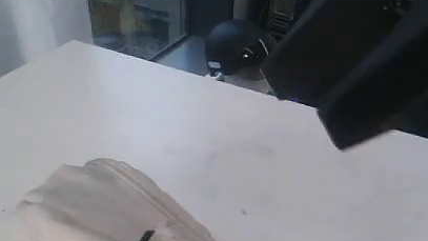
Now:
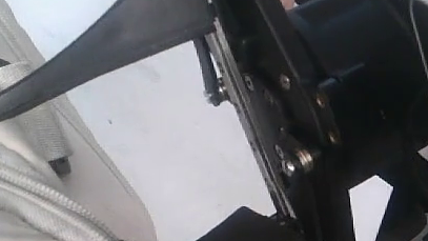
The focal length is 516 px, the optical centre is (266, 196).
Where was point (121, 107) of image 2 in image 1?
[246, 193]
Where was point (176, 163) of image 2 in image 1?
[312, 229]
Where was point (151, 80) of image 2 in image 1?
[263, 155]
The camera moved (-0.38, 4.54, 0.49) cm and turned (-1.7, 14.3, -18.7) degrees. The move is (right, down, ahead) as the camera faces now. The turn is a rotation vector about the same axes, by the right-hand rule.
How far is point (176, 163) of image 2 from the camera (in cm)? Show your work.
Same point in image 1: (312, 229)
Lens distortion: small
Corrected for the turn = (312, 229) rotated by (1.7, -14.3, 18.7) degrees = (174, 206)
Disparity in y = 206 - 163 = 43 px
Pixels from centre = 206 - 196 = 10 px
Depth = (focal length × move down - pixels from centre × move ahead) / disparity = (516 × 4.54 - 10 × 0.49) / 43 = (2342.64 - 4.9) / 43 = 2337.74 / 43 = 54.4 cm
